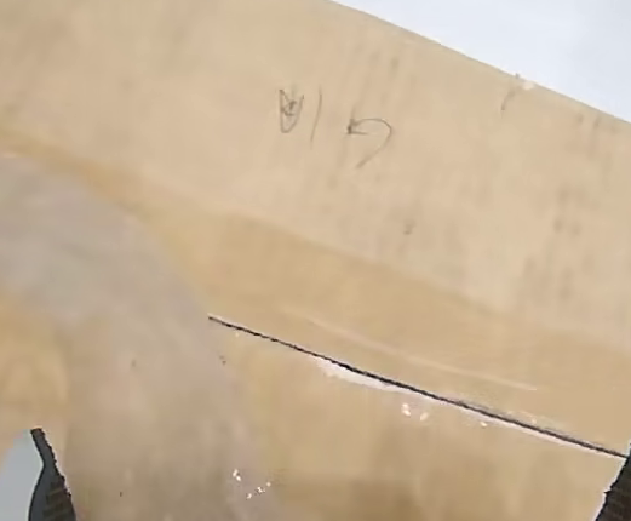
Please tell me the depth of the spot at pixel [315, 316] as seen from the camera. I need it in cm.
16.8cm
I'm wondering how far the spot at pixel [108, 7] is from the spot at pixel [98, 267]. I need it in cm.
9.0cm
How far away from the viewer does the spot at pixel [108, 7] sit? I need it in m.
0.203m
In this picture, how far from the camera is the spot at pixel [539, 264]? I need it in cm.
18.8cm
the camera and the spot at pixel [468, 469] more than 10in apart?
no
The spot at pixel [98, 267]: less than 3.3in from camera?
no
